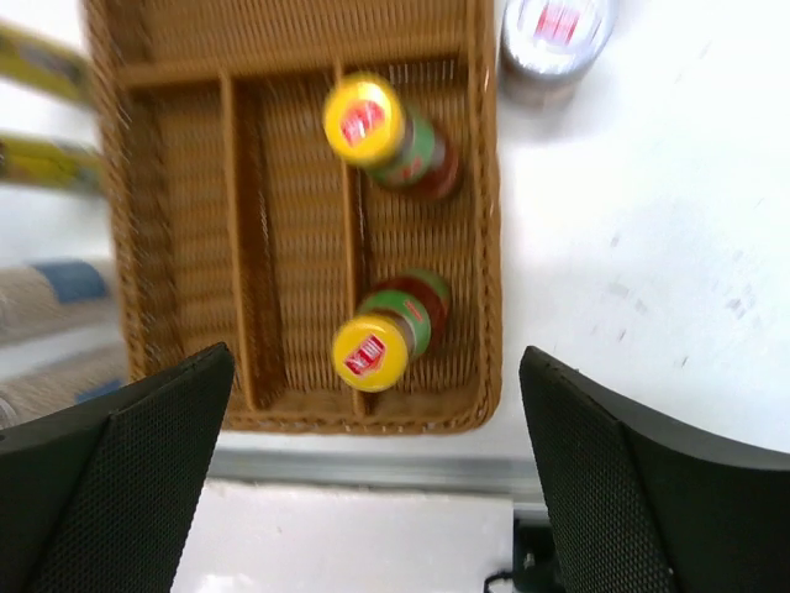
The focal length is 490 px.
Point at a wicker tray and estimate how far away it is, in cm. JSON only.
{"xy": [486, 247], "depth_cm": 32.9}
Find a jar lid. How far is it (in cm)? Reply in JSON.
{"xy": [558, 25], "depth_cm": 27.1}
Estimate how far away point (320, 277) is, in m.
0.41
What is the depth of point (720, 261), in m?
0.36
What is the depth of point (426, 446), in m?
0.42
